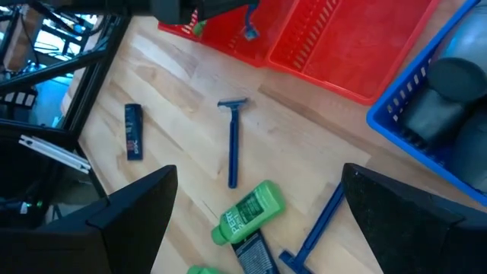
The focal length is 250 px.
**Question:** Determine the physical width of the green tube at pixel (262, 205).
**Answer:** 3.3cm.

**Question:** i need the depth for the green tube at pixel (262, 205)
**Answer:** 25.8cm.

